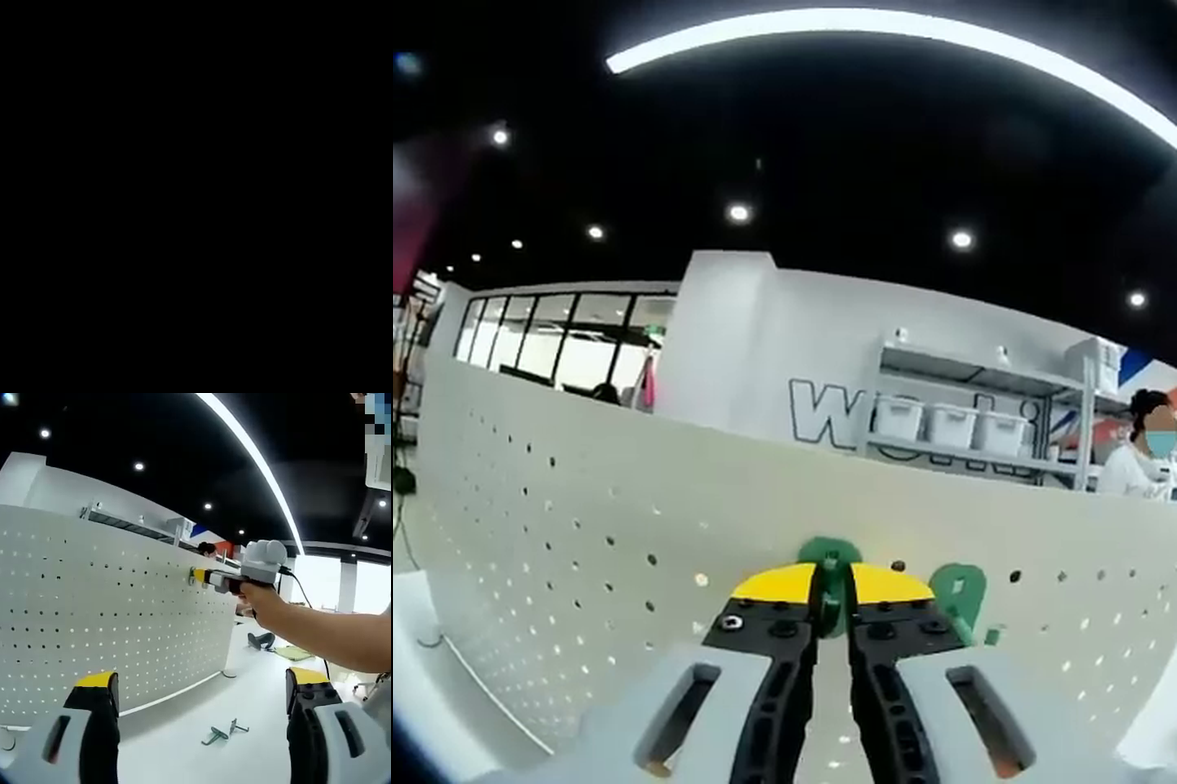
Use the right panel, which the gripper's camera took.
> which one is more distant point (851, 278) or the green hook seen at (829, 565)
point (851, 278)
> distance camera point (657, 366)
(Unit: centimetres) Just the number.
259.8
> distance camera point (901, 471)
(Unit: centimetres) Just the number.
12.1
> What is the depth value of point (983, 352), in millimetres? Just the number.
2439
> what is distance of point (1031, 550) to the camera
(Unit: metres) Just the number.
0.103
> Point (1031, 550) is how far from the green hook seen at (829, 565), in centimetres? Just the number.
8.4
